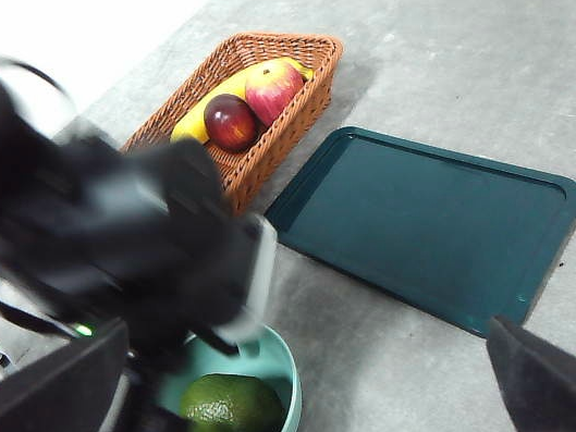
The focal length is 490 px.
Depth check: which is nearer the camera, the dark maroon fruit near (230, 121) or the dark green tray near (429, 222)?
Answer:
the dark green tray
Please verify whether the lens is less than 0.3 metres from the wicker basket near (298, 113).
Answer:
no
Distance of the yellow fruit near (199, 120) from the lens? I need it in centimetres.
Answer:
58.7 centimetres
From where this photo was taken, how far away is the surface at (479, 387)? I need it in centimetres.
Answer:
34.3 centimetres
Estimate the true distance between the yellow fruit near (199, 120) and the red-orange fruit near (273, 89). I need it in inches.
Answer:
4.0 inches
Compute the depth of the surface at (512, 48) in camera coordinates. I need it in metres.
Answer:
0.547 metres
